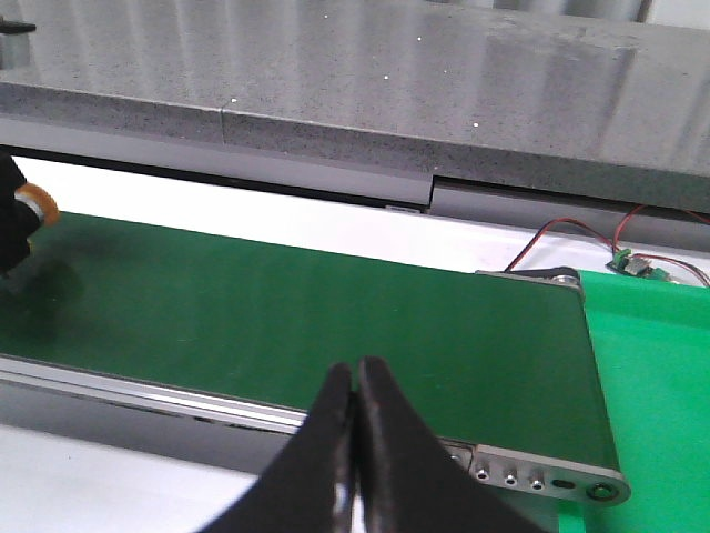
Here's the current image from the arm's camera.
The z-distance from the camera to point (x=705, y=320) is 47.0 cm.
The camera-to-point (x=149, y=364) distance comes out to 33.1 cm.
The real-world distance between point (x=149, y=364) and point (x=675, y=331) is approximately 42.2 cm.
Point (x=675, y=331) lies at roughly 47.1 cm from the camera.
